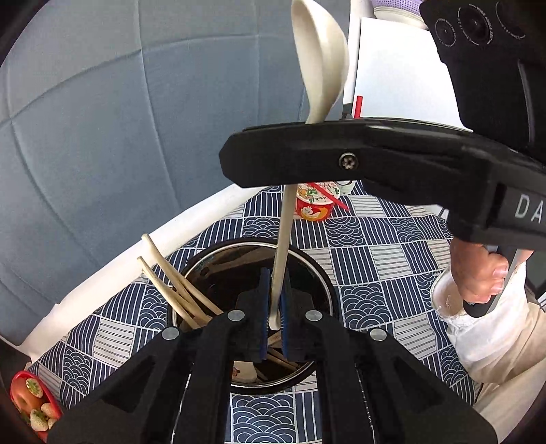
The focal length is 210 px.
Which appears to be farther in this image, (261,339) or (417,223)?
(417,223)

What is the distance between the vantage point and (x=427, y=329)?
22.6 cm

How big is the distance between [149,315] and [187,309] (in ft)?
0.660

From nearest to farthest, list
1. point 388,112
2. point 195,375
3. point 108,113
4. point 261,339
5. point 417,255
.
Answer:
point 195,375 → point 261,339 → point 108,113 → point 417,255 → point 388,112

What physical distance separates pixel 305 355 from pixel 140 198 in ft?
1.095

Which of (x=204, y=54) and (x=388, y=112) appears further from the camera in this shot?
(x=388, y=112)

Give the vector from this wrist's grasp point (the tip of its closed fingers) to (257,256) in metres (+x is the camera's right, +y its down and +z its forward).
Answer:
(-0.011, -0.009, 0.024)

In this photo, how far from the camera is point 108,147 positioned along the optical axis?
209mm

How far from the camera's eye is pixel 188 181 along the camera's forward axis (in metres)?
0.356

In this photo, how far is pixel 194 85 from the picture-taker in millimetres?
257

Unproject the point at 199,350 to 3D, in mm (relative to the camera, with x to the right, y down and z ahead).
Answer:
(-24, 42, 58)

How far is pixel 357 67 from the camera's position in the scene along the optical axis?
1.772 ft

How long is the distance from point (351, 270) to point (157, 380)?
0.316 meters

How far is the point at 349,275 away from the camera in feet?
1.009

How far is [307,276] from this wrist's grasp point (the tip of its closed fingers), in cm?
2.6

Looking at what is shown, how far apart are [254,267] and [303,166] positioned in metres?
0.117

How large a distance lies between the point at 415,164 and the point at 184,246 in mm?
354

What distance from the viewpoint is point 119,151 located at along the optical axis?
0.226m

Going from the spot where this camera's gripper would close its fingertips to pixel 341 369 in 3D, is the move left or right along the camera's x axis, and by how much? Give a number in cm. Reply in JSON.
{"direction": "right", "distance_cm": 2.1}

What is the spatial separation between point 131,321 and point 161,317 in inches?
2.18

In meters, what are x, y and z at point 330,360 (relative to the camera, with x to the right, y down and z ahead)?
(0.018, 0.043, 0.054)

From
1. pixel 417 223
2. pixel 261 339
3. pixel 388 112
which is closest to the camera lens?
pixel 261 339

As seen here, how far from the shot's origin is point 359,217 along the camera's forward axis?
0.398m

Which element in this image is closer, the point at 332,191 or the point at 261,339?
the point at 261,339

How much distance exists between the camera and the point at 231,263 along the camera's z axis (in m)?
0.153

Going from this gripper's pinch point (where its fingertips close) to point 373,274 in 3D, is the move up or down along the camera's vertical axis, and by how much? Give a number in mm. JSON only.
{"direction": "down", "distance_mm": 49}

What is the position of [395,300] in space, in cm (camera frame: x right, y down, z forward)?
(19.1, 12.1, 27.0)
